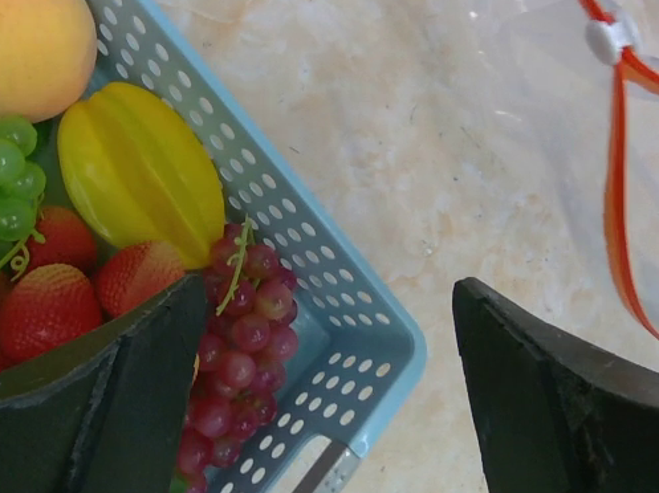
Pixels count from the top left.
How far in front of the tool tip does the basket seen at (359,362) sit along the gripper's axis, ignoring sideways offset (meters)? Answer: 0.040 m
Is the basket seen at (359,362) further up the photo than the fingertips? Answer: no
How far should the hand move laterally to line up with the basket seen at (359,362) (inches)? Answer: right by 0.6 in
